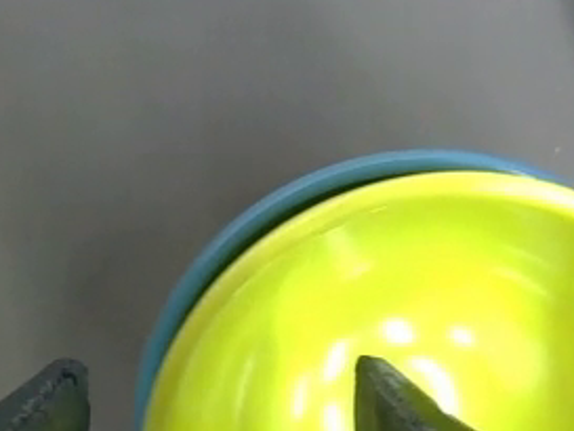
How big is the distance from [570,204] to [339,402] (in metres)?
0.071

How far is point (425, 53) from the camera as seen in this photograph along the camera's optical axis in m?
0.254

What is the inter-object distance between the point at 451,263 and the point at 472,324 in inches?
0.69

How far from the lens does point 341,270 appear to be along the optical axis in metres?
0.173

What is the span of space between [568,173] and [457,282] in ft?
0.294

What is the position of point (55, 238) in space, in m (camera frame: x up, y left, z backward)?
(-0.007, 0.073, -0.254)

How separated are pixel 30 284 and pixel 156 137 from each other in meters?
0.061

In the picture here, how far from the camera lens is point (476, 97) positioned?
253 millimetres

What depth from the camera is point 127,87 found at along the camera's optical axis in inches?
10.10

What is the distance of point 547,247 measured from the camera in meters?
0.160

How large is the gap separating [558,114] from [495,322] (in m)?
0.093

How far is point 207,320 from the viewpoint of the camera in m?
0.145

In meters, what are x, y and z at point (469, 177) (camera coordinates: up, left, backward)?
(0.006, -0.031, -0.144)

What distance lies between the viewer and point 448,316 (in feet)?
0.599

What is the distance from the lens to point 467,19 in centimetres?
25.5

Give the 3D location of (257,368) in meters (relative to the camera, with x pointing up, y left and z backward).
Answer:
(-0.033, 0.006, -0.172)

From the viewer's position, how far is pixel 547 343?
0.590ft

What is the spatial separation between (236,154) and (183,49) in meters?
0.037
